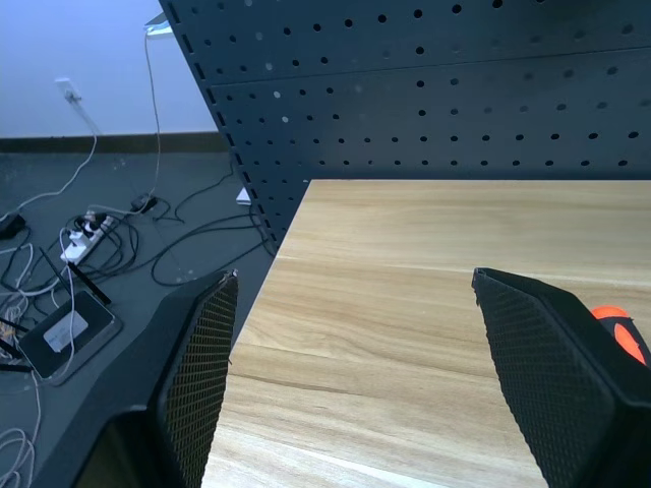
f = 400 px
How much more depth does the spot at pixel [412, 435] have than the spot at pixel [590, 320]? Don't use digits.
Fifteen centimetres.

Could you estimate how far the spot at pixel [265, 46] is from the camera? Don't use digits.
Thirty-three centimetres.

Would you say the spot at pixel [223, 32] or the spot at pixel [351, 369] is farther from the camera?
The spot at pixel [223, 32].

Which object has the greater depth, the spot at pixel [75, 310] or the spot at pixel [386, 20]?
The spot at pixel [75, 310].

Kindly provide the distance between the spot at pixel [412, 435] and the spot at pixel [590, 320]. Don't use digits.
Eighteen centimetres.

need distance the spot at pixel [223, 32] to the spot at pixel [265, 46]
Don't use digits.
Four centimetres.

